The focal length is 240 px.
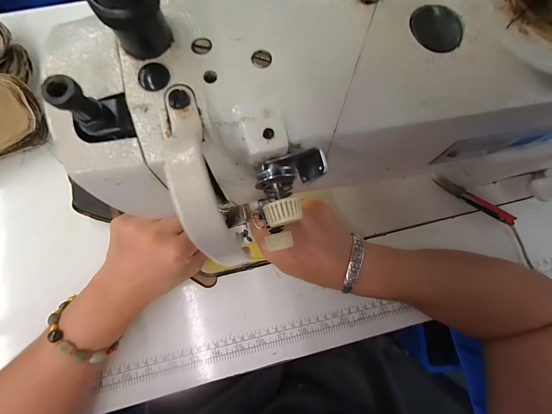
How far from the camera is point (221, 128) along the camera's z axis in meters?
0.090

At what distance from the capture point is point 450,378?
65.4 cm

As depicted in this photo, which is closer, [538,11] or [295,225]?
[538,11]

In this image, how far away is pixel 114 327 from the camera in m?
0.230

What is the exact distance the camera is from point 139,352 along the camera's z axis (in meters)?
0.274

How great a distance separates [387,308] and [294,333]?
11.6 cm

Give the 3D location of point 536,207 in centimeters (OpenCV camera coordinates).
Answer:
(31.2, 0.0, 28.9)

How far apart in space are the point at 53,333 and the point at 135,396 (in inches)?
4.68

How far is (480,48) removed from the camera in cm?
9.6

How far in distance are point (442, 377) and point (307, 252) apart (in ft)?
2.491

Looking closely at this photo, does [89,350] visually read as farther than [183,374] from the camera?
No

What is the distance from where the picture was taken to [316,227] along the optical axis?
22.7cm

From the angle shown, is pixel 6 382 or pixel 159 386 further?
pixel 159 386

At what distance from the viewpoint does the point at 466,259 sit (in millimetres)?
266

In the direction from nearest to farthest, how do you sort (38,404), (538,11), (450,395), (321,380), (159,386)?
(538,11) < (38,404) < (159,386) < (321,380) < (450,395)

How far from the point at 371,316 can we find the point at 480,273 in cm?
12.3

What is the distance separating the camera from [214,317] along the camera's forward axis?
0.935ft

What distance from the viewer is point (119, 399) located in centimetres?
26.7

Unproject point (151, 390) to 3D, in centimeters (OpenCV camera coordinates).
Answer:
(-13.8, 20.3, 26.8)

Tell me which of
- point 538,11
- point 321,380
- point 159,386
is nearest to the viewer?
point 538,11

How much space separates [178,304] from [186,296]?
0.012 m

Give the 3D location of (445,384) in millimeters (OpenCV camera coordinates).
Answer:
(469, 491, 667)

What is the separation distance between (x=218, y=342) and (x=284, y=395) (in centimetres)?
19.8
